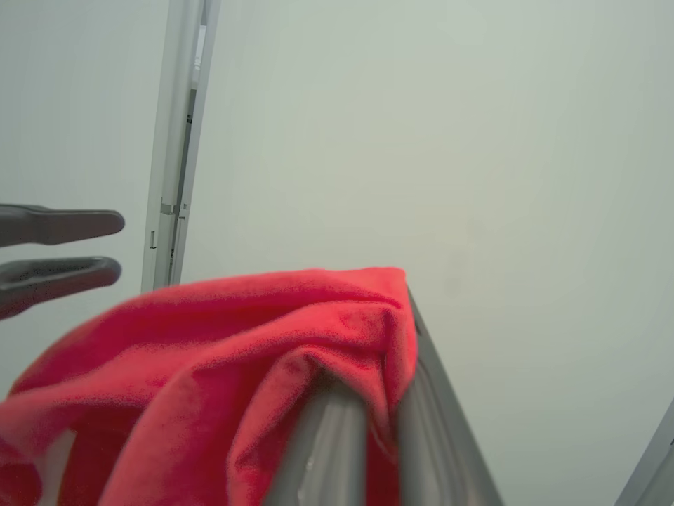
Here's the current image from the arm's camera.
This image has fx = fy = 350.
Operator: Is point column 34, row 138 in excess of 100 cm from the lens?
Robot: No
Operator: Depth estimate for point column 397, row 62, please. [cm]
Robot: Roughly 55.5 cm from the viewpoint.
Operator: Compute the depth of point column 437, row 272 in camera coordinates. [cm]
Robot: I'd say 59.0 cm.
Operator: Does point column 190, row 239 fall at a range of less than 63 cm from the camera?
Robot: No
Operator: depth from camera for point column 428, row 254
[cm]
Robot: Its depth is about 59.2 cm.
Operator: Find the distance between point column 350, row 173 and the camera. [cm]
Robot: About 62.1 cm.
